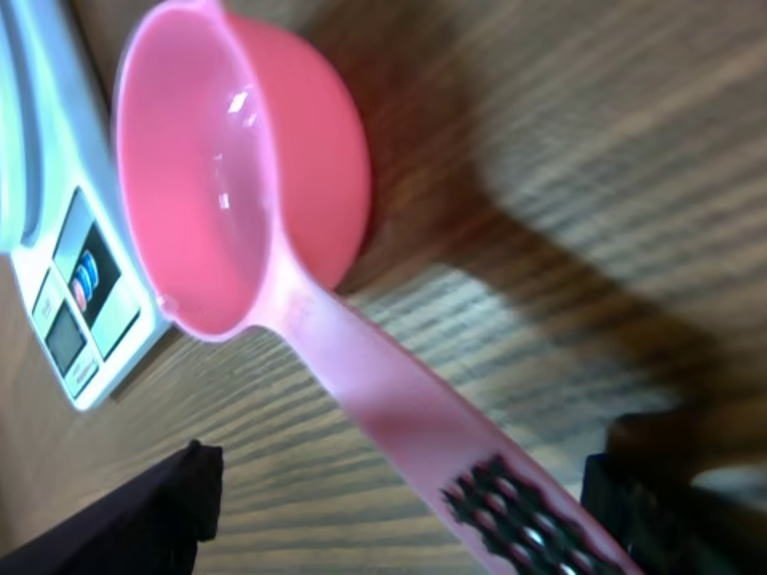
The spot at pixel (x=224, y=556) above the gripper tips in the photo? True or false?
False.
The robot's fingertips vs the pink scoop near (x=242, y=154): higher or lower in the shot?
Lower.
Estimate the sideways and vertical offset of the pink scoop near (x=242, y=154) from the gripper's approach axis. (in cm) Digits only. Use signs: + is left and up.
[4.0, 4.8]
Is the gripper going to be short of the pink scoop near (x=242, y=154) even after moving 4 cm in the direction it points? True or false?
True.
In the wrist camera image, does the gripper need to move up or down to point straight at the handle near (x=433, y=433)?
up
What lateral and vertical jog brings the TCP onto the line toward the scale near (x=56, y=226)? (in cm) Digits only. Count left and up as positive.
[15.1, 0.3]
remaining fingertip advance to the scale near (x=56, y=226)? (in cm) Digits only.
14.0
